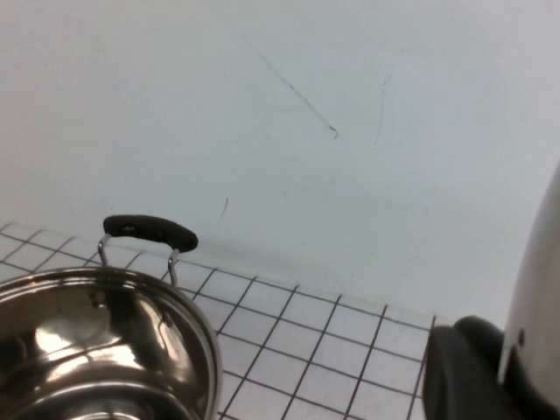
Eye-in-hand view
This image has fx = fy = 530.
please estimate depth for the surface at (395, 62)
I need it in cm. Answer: The surface at (395, 62) sits about 36.1cm away.
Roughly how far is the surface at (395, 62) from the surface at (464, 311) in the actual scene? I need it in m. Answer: Around 0.228m.
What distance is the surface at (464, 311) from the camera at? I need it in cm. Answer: It's about 46.5cm away.
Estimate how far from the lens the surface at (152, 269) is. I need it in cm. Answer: About 58.8cm.
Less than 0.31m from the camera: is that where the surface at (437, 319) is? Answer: no
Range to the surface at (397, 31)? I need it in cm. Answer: Somewhere near 35.0cm.
